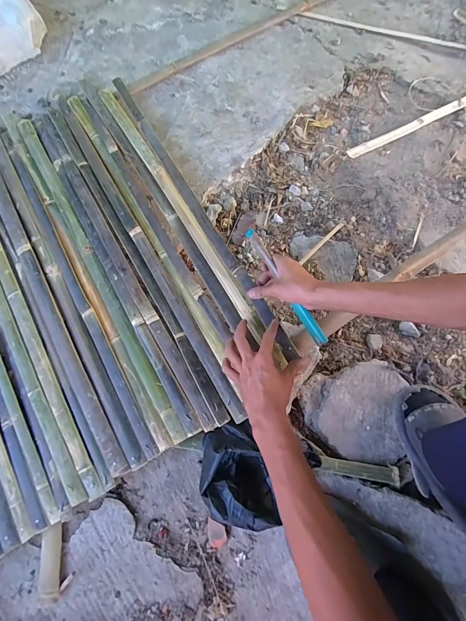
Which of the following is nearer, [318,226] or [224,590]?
[224,590]

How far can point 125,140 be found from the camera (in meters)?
0.751

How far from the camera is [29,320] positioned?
622 mm

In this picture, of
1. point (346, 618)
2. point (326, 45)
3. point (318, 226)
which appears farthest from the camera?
point (326, 45)

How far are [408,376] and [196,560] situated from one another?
0.544m

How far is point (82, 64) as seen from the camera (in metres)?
0.895

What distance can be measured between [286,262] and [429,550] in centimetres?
54.4

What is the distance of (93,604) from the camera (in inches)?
21.03

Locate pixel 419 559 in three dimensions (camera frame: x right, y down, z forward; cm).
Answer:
(31.2, 41.8, 50.6)

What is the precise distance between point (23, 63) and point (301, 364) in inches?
46.55

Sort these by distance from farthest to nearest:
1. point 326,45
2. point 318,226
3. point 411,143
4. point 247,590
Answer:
point 326,45 > point 411,143 > point 318,226 > point 247,590

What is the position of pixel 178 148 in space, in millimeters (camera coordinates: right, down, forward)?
(-142, -425, 792)

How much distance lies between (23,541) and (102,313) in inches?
16.55

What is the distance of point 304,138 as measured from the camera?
81.7cm

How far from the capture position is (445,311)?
415 millimetres

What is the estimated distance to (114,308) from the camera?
62.4cm

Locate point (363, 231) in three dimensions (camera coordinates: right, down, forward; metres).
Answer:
(0.315, -0.190, 0.727)

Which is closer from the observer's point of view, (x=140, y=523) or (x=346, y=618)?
(x=346, y=618)

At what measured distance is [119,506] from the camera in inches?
22.48

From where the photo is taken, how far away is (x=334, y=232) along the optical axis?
71.9cm

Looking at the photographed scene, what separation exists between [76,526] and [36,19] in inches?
51.02

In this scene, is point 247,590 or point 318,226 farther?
point 318,226

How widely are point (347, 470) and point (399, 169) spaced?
745mm
